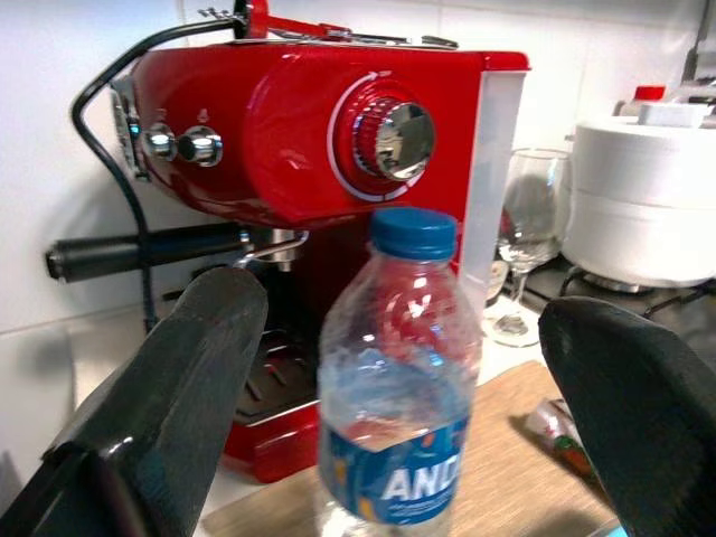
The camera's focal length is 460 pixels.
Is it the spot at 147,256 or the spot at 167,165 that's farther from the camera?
That would be the spot at 147,256.
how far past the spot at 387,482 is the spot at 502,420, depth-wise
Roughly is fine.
It's 20 cm deeper.
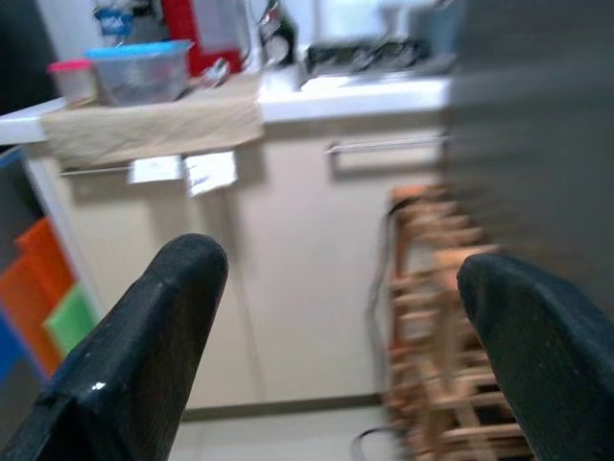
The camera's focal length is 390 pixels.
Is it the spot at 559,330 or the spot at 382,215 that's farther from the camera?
That would be the spot at 382,215.
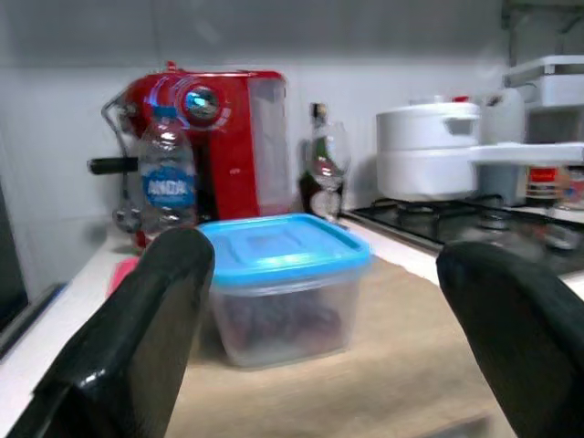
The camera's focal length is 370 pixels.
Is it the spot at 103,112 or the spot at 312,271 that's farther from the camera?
That would be the spot at 103,112.
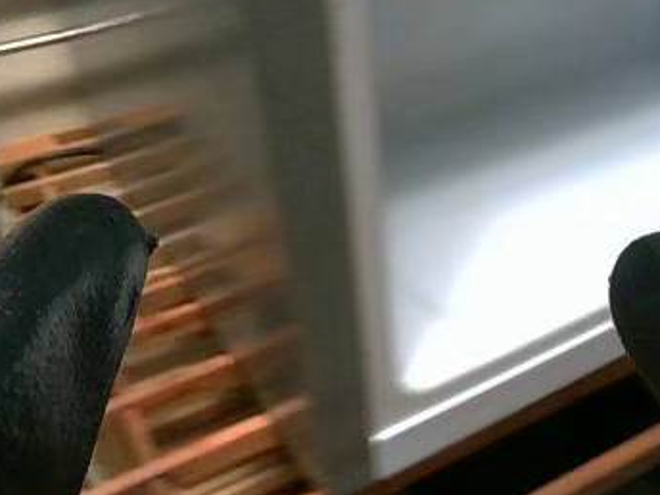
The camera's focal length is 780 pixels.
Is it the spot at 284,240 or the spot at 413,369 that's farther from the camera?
That would be the spot at 413,369.
